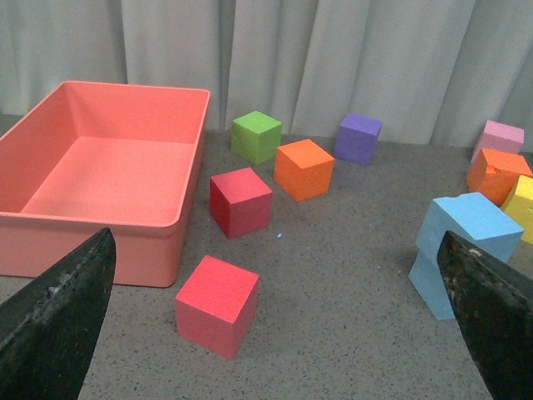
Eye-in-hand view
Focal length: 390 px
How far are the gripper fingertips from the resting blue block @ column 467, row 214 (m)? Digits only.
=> 0.338
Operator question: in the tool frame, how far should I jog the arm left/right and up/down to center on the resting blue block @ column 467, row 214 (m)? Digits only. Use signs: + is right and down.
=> [0.209, 0.151]
